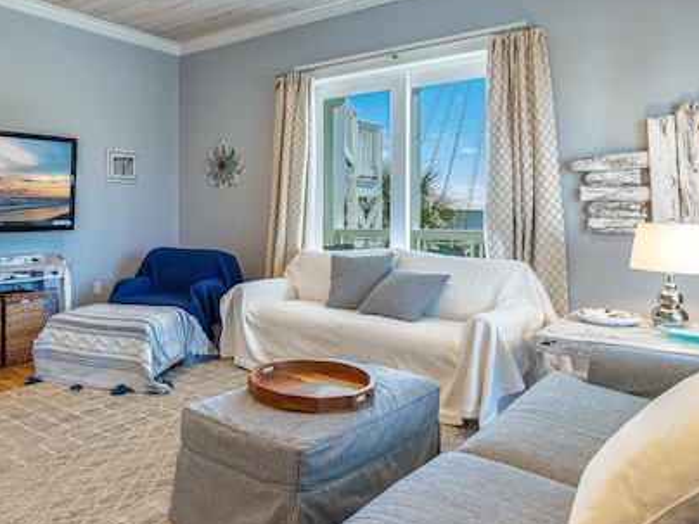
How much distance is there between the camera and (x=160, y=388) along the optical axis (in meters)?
3.49

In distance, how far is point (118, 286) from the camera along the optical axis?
452cm

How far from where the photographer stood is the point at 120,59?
5040mm

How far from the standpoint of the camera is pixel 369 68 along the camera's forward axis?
4.46 m

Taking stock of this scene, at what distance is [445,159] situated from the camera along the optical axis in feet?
14.1

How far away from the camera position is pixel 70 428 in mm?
2878

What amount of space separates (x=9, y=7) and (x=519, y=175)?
3.98 metres

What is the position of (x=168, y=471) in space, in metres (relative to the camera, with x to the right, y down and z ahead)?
(-0.79, 0.91, 2.49)

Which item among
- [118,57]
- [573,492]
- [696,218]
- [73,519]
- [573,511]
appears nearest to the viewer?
[573,511]

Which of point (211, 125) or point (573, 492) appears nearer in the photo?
point (573, 492)

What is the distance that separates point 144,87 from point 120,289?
2.06m

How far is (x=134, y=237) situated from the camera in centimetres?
527

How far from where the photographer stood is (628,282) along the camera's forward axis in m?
3.64

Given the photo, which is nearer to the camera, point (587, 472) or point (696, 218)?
point (587, 472)

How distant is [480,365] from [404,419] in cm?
109

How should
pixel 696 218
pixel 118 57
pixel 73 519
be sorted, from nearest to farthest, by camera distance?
pixel 73 519 → pixel 696 218 → pixel 118 57

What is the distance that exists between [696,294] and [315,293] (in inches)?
92.3

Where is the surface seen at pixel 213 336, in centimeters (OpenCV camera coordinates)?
(-106, 58, 444)

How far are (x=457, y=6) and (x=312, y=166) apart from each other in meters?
1.61

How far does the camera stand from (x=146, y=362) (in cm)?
346

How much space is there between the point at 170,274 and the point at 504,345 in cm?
294

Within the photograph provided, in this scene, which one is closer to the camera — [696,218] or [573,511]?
[573,511]

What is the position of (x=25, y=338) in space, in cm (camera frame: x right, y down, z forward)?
(-244, 58, 412)
